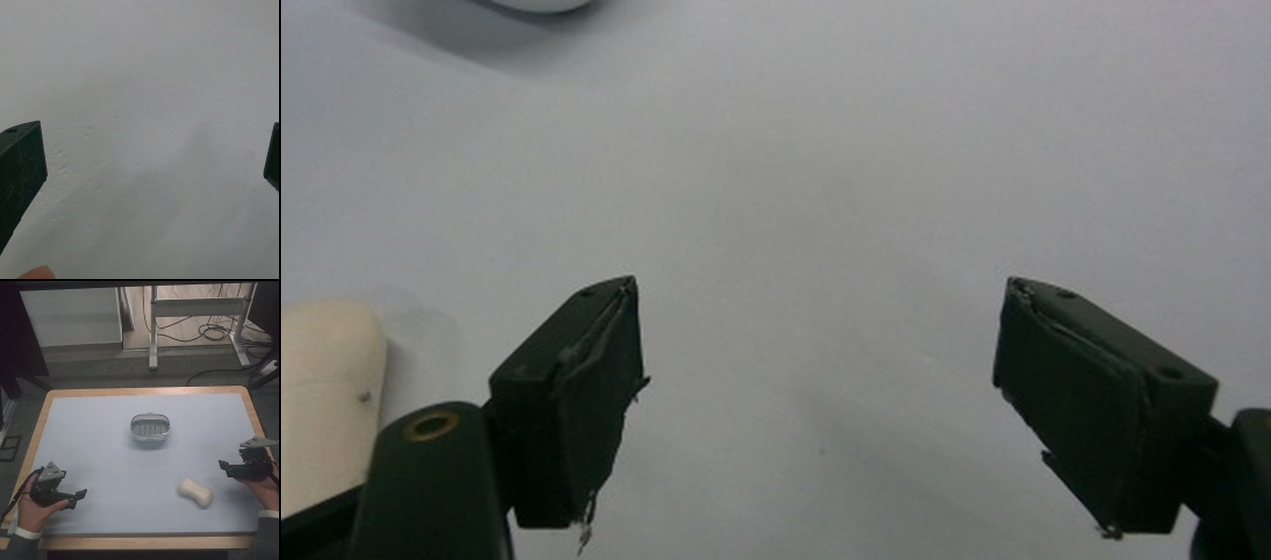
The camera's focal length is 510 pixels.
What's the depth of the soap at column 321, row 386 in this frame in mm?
125 millimetres
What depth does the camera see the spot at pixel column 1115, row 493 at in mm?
67 millimetres
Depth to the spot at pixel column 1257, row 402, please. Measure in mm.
153 millimetres
